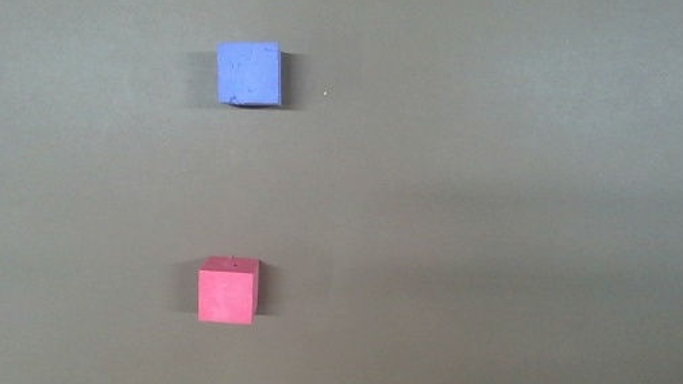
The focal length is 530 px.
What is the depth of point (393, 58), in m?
0.576
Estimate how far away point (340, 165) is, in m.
0.601
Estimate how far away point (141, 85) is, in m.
0.583
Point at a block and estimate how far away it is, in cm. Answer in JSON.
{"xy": [250, 65], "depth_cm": 52.2}
